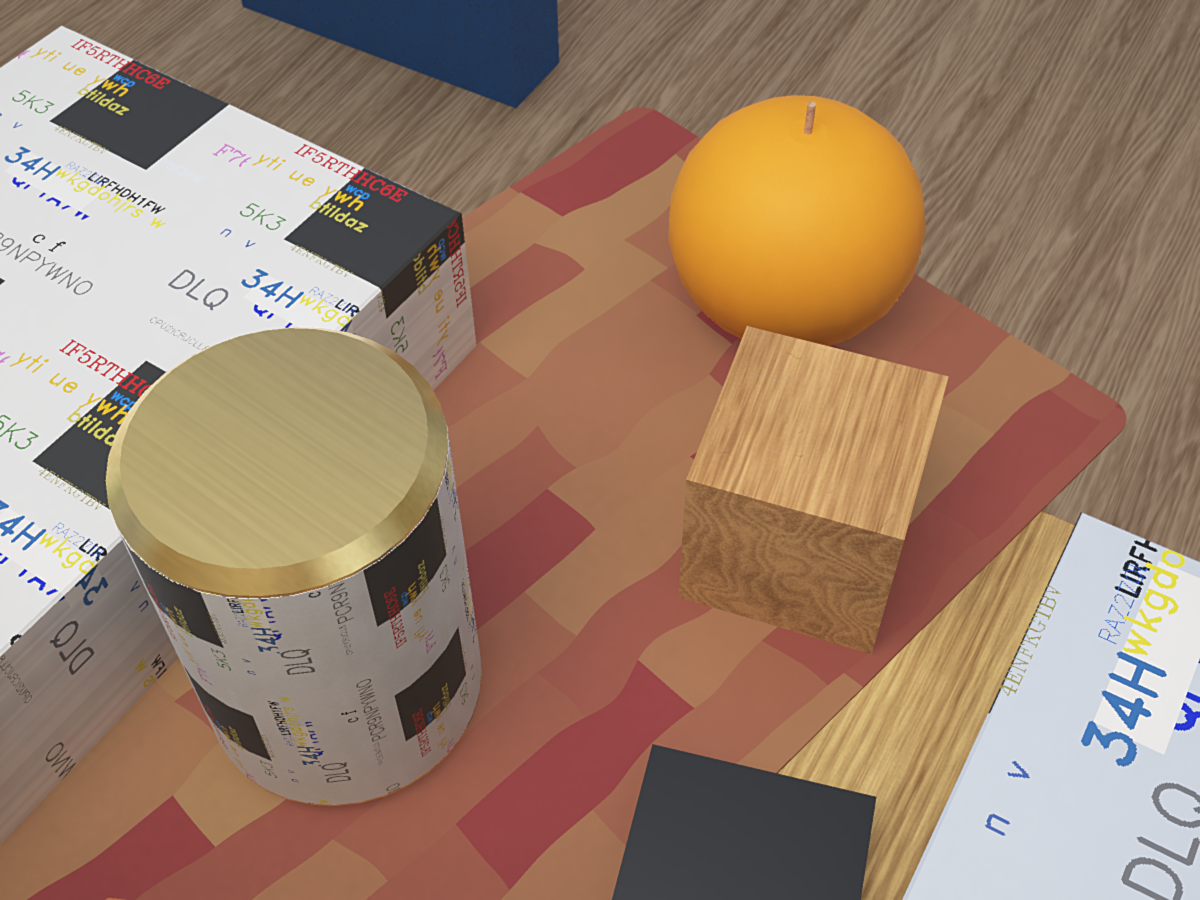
- The cube @ x=807, y=487 or the can @ x=305, y=557, which one's closer? Format: JSON
- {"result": "can"}
- The spot at pixel x=981, y=813 or the spot at pixel x=578, y=787, which one's closer? Format: JSON
- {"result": "spot at pixel x=981, y=813"}
- The spot at pixel x=691, y=283 or the spot at pixel x=107, y=525, which one's closer? Format: JSON
- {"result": "spot at pixel x=107, y=525"}
- The spot at pixel x=194, y=426 or the spot at pixel x=157, y=241, which one's closer? Format: JSON
- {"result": "spot at pixel x=194, y=426"}
- how far apart the cube @ x=807, y=487 and the can @ x=305, y=557
Use millimeters. Format: JSON
- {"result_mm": 137}
- what depth is the spot at pixel x=919, y=817 at
Use millimeters. Format: JSON
- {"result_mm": 374}
